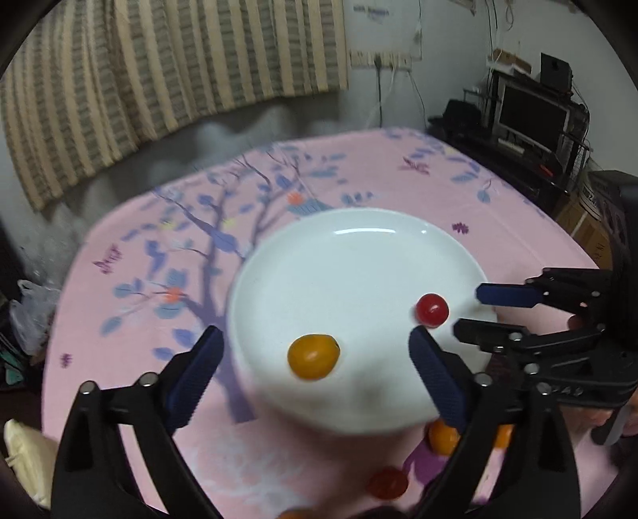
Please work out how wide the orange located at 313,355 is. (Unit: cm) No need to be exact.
Approximately 4 centimeters

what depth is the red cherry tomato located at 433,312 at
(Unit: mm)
Approximately 199 millimeters

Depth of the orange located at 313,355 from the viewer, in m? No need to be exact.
Approximately 0.17 meters

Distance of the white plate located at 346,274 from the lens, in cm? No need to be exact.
Approximately 27 centimeters

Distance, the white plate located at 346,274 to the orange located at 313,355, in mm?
Approximately 114 millimeters

